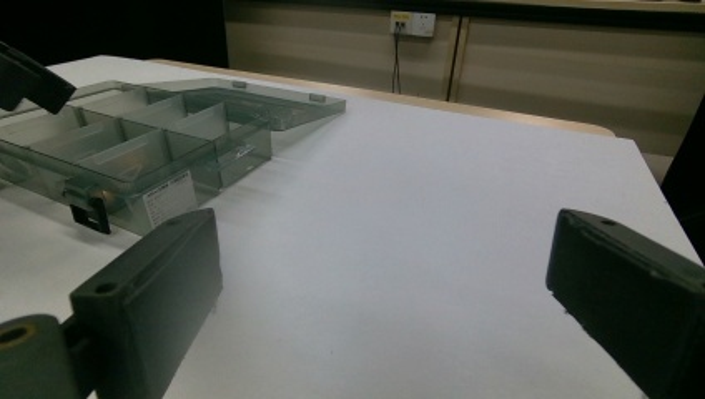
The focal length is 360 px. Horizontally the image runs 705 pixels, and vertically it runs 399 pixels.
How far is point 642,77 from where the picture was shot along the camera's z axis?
1276mm

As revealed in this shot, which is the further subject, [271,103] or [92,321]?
[271,103]

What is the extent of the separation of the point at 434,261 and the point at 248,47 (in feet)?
5.776

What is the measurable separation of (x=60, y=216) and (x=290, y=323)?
18.0cm

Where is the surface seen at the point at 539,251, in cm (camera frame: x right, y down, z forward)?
(11.1, 3.1, 21.3)

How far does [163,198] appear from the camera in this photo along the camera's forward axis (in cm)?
20.9

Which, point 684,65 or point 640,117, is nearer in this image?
point 684,65

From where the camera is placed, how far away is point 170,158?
263mm

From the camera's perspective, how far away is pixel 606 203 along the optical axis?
259 millimetres

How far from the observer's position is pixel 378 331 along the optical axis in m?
0.165

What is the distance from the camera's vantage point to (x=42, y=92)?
0.698 ft

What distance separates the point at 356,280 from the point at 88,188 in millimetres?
158

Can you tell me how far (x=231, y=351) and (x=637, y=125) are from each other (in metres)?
1.686

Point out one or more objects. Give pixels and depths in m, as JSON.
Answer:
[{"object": "box", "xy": [125, 157], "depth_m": 0.234}]

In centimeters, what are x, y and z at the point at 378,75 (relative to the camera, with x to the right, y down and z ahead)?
(11.5, -53.8, 157.6)

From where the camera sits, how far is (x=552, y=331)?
167 mm

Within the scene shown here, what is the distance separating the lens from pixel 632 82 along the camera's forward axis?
129.3cm

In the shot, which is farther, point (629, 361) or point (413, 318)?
point (413, 318)
